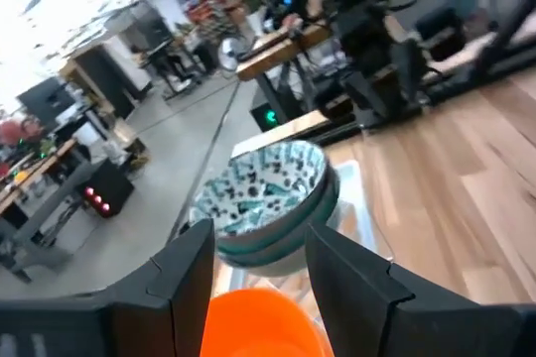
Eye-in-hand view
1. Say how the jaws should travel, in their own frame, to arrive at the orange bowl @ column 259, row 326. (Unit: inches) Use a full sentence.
Move the gripper 0.2 in to the right, 4.3 in down and 2.8 in forward.
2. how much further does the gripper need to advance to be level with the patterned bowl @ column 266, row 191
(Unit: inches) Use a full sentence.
The approach depth from the fingertips to the patterned bowl @ column 266, row 191 is about 7.4 in.
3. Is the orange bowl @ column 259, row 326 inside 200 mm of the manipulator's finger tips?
yes
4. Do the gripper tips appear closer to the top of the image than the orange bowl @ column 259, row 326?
Yes.
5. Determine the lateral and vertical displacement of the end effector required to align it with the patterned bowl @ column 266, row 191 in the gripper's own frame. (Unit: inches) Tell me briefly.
You'd move 0.7 in to the right and 2.3 in down.
